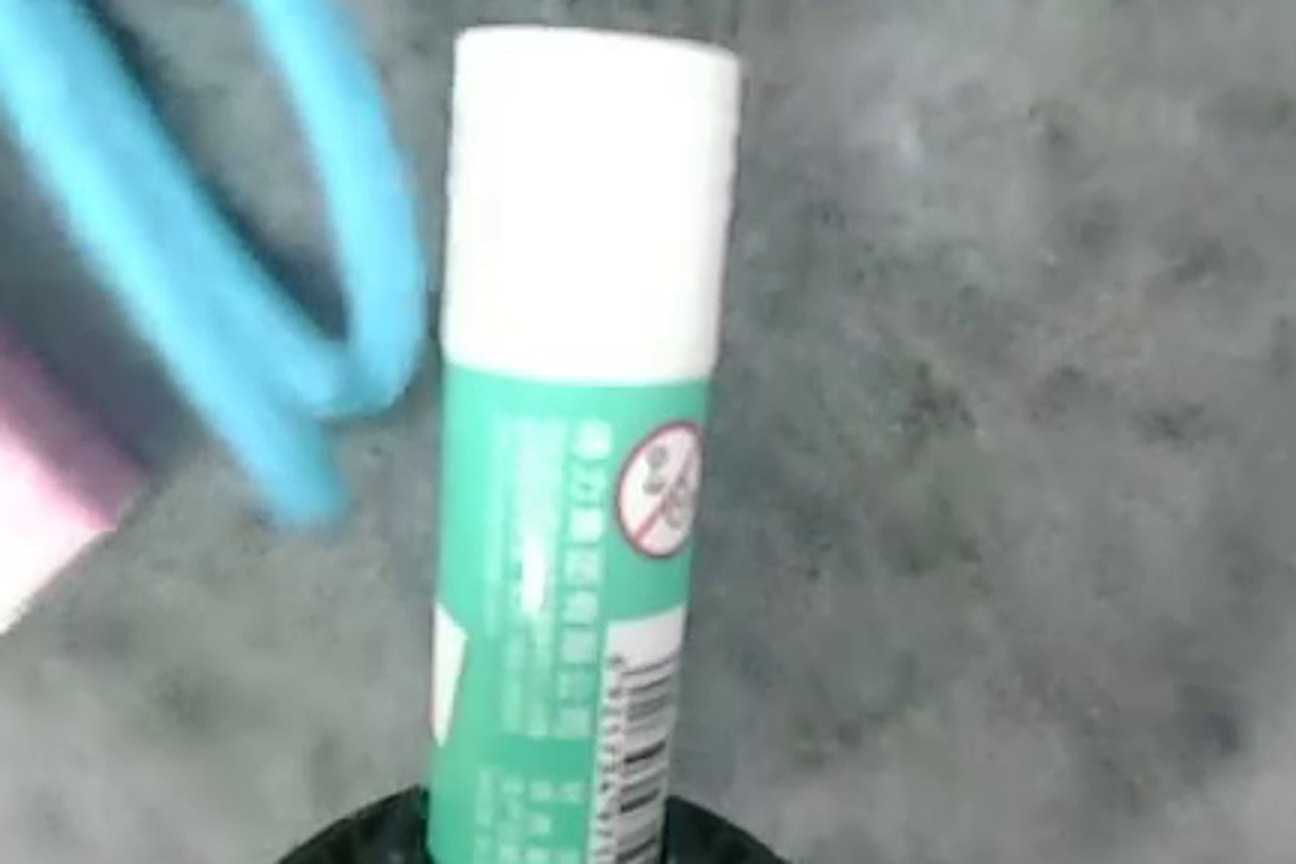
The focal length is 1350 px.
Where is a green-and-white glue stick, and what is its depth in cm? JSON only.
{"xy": [568, 511], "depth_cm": 10.2}
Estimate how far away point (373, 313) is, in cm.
11.8
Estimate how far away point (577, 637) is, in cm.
10.6
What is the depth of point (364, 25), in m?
0.121
